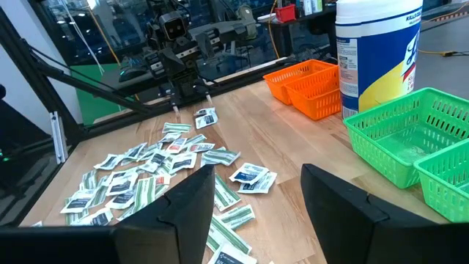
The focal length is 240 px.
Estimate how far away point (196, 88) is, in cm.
77.6
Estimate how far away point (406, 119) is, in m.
0.370
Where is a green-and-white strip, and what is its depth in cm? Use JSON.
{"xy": [238, 215], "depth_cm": 32.4}
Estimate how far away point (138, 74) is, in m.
1.016
